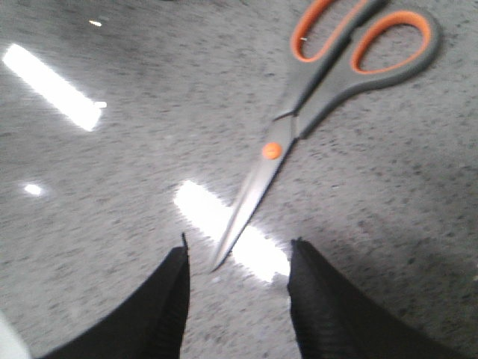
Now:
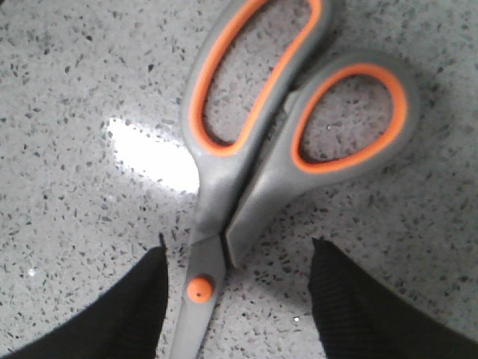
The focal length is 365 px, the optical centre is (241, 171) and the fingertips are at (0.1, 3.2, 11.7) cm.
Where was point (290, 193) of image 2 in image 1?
[346, 87]
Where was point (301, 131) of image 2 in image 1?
[360, 51]
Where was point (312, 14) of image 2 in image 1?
out of view
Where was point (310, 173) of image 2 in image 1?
[361, 74]
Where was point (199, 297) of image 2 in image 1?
[269, 157]
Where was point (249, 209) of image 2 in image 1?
[316, 97]
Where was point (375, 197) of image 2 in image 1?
[405, 103]
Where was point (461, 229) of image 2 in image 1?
[468, 131]
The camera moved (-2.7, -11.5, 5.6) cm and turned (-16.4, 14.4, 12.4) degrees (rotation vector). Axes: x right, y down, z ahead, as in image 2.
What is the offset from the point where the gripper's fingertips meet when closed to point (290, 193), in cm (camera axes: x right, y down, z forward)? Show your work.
Match in image 1: (346, 87)
Lens distortion: small
With the camera's turn undone = (346, 87) rotated by (16.4, -14.4, -12.4) degrees = (224, -42)
Parallax in y = -42 - 193 = -235 px
Pixels from centre = -42 - 171 = -213 px
Depth = (focal length × move down - pixels from centre × move ahead) / parallax = (365 × (-11.5) - (-213) × 5.6) / (-235) = (-4197.5 - (-1192.8)) / (-235) = -3004.7 / (-235) = 12.8 cm
Right of the camera = (x - centre x) × depth / focal length = (290 - 241) × 12.8 / 365 = 1.7 cm
Down from the camera = (y - centre y) × depth / focal length = (193 - 171) × 12.8 / 365 = 0.8 cm
Offset = (right, down, depth) - fingertips = (1.7, 0.8, 12.8) - (0.1, 3.2, 11.7) = (1.6, -2.4, 1.1) cm
Is that point where the fingertips would close? no
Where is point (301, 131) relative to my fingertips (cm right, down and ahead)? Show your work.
Match in image 1: (360, 51)
Lens distortion: small
With the camera's turn undone = (360, 51) rotated by (16.4, -14.4, -12.4) degrees = (232, -88)
Parallax in y = -88 - 131 = -219 px
Pixels from centre = -88 - 171 = -259 px
Depth = (focal length × move down - pixels from centre × move ahead) / parallax = (365 × (-11.5) - (-259) × 5.6) / (-219) = (-4197.5 - (-1450.4)) / (-219) = -2747.1 / (-219) = 12.5 cm
Right of the camera = (x - centre x) × depth / focal length = (301 - 241) × 12.5 / 365 = 2.1 cm
Down from the camera = (y - centre y) × depth / focal length = (131 - 171) × 12.5 / 365 = -1.4 cm
Offset = (right, down, depth) - fingertips = (2.1, -1.4, 12.5) - (0.1, 3.2, 11.7) = (2.0, -4.6, 0.8) cm
Is that point where the fingertips would close? no
